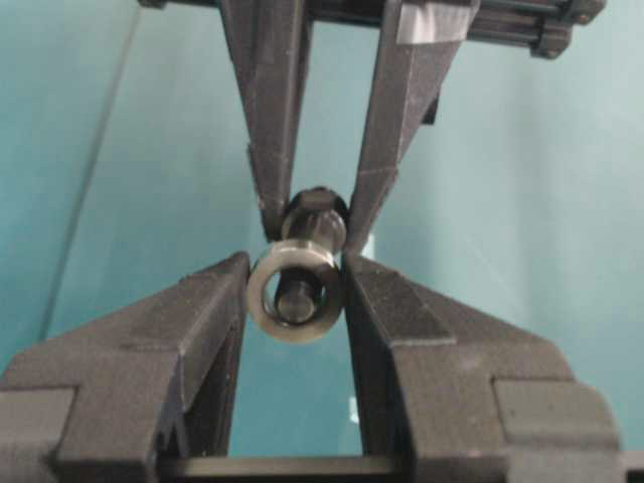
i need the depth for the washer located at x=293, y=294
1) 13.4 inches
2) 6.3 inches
2
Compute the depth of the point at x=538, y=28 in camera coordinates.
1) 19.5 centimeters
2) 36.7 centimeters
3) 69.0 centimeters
1
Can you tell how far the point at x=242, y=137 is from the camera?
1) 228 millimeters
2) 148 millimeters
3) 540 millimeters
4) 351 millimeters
4
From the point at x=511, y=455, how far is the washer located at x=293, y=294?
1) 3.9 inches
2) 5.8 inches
1
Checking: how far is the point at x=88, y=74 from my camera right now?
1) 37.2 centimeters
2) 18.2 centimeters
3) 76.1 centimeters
1
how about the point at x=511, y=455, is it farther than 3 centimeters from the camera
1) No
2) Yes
2
